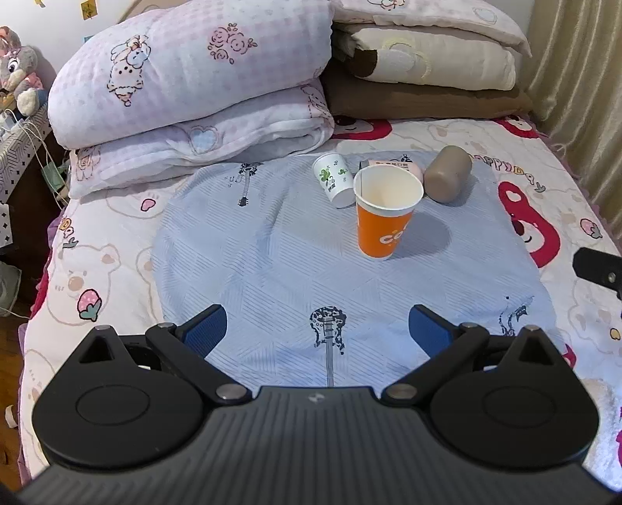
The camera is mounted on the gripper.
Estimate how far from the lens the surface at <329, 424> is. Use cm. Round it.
5
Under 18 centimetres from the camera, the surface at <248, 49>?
No.
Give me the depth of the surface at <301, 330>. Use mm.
391
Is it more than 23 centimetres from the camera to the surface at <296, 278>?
Yes.
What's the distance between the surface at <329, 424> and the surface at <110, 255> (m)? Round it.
0.61
